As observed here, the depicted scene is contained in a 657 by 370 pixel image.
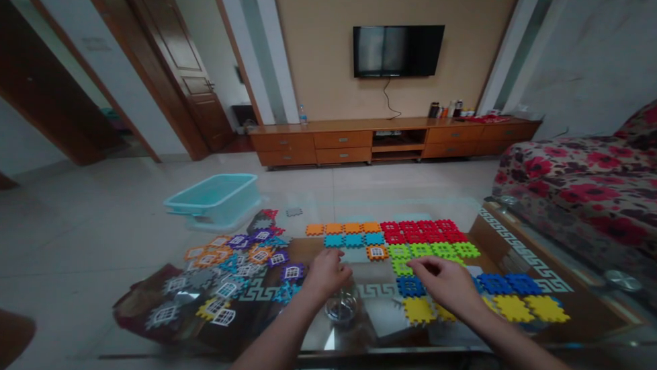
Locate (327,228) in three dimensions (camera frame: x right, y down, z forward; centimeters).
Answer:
(0.0, 17.7, 63.4)

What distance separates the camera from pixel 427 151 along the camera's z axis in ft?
6.091

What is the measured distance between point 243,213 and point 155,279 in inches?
15.79

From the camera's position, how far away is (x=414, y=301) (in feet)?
1.248

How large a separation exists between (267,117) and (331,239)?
1.931 m

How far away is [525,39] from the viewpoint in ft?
4.926

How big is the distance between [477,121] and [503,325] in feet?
6.788

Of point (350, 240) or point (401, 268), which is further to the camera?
point (350, 240)

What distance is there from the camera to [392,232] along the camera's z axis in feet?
1.913

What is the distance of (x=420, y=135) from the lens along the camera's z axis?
6.992ft

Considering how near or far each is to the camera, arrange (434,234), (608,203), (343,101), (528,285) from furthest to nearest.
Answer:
(343,101), (608,203), (434,234), (528,285)

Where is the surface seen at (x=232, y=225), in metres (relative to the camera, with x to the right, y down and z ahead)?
(-0.299, 0.171, 0.693)

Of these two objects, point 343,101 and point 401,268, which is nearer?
point 401,268

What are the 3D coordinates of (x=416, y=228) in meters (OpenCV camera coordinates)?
(0.265, 0.169, 0.589)

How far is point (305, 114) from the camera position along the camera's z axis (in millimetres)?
2089

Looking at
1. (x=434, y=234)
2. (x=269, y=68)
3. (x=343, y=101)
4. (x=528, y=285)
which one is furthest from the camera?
(x=343, y=101)

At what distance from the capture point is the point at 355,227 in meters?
0.624

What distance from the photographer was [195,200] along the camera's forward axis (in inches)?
25.31

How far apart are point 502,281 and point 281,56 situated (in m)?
2.192

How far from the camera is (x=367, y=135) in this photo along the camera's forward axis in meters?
1.803

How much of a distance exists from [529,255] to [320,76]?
2.135 meters

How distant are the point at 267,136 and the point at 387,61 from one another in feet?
12.793

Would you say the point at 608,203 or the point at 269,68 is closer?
the point at 608,203
